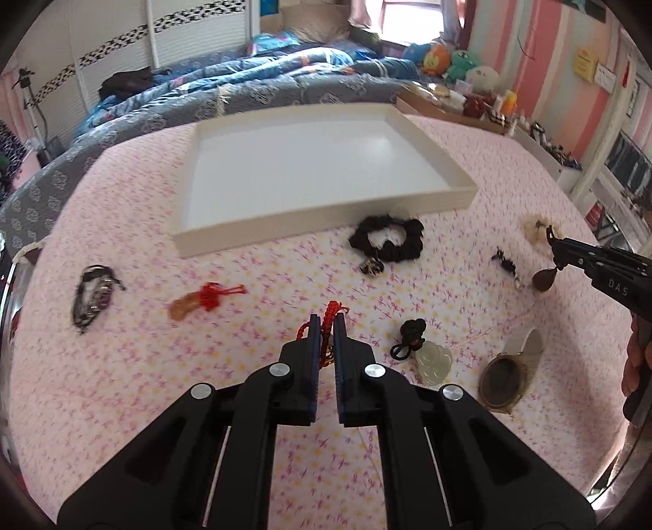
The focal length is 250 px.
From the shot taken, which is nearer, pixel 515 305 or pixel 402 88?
pixel 515 305

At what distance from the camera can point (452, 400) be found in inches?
2.22

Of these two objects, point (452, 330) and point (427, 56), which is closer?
point (452, 330)

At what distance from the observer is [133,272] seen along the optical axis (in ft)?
0.638

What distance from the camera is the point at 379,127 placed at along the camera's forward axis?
378 mm

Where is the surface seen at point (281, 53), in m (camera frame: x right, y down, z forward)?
(-0.359, -1.681, 1.518)

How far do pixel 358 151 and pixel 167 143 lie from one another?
323 mm

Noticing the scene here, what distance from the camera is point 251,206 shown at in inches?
9.85

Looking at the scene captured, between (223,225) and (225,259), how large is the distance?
0.035 metres

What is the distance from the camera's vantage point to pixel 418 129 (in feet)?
1.075

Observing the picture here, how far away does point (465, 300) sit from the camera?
0.665ft

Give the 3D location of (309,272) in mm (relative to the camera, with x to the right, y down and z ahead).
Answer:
(-14, 10, 210)

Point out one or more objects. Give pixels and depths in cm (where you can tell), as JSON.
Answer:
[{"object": "red knotted cord", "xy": [331, 314]}, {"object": "bed", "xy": [245, 326], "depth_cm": 17.8}]

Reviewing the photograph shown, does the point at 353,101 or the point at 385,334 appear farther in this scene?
the point at 353,101

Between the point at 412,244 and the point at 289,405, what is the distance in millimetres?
189

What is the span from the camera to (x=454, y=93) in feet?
1.941

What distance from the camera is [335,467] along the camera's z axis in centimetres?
12.3

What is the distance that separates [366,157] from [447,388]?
12.29 inches
